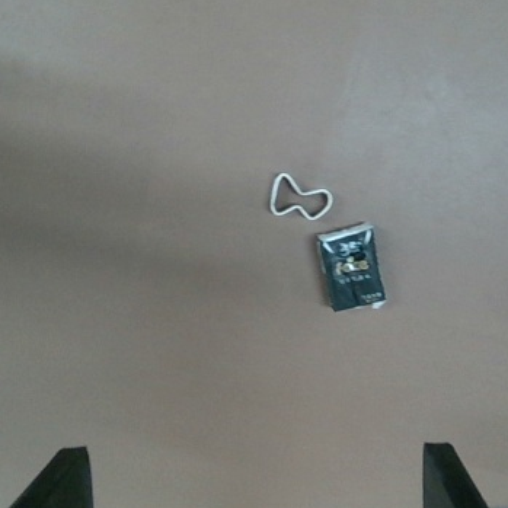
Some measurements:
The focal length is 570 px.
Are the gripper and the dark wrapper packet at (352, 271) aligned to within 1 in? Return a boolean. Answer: false
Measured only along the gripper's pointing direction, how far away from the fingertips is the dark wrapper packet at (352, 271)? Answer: 362 mm
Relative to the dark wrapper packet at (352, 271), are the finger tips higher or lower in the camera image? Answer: lower
